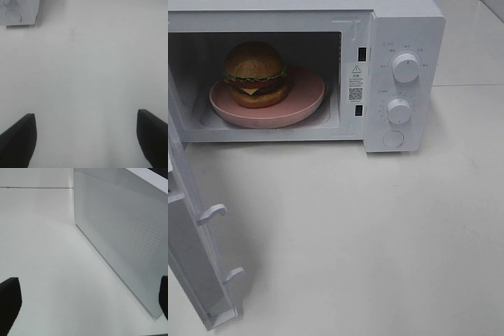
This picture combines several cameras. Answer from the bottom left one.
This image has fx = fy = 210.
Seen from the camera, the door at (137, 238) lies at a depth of 0.36 metres.
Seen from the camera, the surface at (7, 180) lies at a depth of 0.80 metres.
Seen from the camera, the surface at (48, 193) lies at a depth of 0.74 metres.
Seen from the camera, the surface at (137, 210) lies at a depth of 0.34 metres.
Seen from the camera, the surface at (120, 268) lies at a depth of 0.46 metres.
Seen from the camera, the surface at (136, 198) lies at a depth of 0.33 metres.
